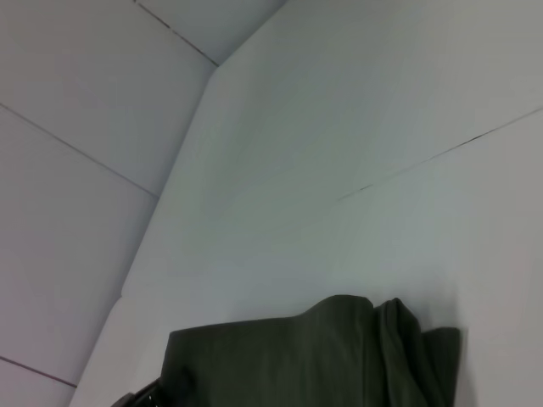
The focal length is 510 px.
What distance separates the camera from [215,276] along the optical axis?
2.098 feet

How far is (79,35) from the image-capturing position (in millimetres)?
1023

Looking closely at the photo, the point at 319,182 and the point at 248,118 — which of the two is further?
the point at 248,118

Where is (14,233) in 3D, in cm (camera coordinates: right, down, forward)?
(-43.9, 4.7, 87.1)

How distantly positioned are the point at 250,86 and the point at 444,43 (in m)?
0.48

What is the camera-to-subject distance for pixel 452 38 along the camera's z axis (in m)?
0.49

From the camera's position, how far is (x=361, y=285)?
41.3cm

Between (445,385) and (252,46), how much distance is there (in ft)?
2.88

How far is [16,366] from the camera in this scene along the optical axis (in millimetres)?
828

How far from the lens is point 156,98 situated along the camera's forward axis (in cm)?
110.3

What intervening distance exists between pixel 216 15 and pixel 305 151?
0.58 meters

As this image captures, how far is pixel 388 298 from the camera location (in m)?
0.38

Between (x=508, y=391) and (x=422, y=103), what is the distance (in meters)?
0.28

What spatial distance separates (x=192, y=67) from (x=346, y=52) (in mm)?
588

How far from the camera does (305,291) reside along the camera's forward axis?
469mm

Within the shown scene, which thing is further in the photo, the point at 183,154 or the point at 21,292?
the point at 183,154

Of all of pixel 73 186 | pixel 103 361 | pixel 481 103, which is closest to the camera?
pixel 481 103

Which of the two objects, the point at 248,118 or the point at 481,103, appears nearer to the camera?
the point at 481,103

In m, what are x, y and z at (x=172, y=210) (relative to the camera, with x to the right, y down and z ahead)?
(-0.187, 0.010, 0.929)

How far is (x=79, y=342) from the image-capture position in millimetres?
895

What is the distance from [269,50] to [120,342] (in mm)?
566

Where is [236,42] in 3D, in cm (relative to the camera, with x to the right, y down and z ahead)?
(-8.7, -35.4, 112.2)

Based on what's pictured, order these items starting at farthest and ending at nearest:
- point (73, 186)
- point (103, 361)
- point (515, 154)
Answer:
point (73, 186) → point (103, 361) → point (515, 154)
